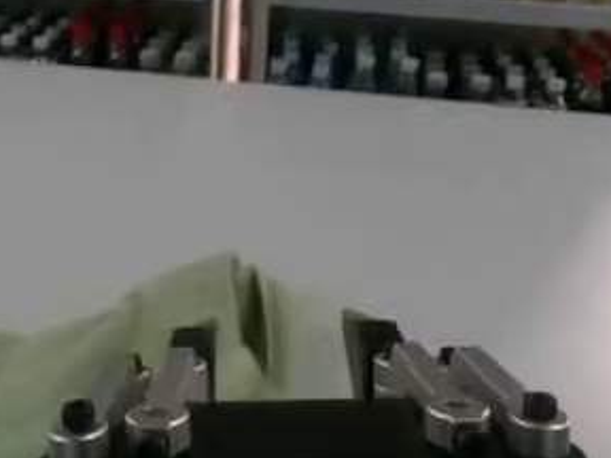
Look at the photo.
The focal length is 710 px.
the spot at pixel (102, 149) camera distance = 485 millimetres.
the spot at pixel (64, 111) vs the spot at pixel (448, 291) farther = The spot at pixel (64, 111).
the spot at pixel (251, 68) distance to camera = 1311 millimetres.
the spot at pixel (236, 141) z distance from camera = 514 millimetres.
